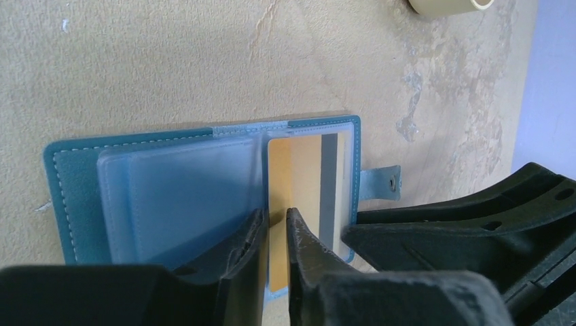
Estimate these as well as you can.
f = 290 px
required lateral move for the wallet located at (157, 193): Left.
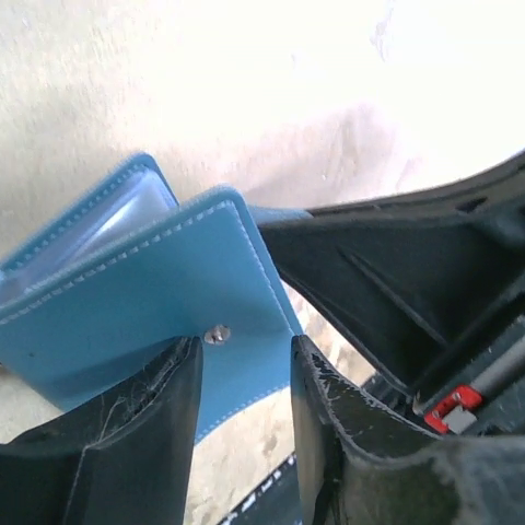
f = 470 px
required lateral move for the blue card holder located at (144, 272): Left.
